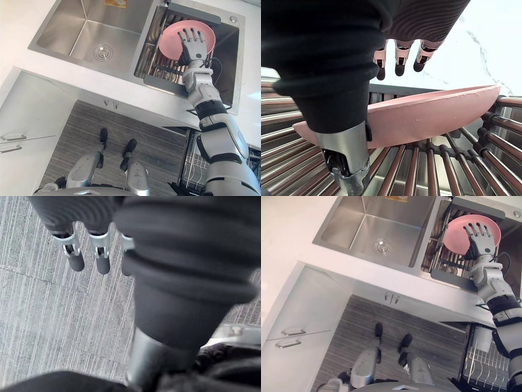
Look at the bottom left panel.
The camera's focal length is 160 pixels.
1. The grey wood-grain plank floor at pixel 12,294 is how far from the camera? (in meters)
0.554
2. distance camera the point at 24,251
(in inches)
21.0
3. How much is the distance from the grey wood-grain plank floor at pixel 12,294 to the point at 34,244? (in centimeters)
18.6
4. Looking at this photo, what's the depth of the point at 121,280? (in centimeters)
52.7
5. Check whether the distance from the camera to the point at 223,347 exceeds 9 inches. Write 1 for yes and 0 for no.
0
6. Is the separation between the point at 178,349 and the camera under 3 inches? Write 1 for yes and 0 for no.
1
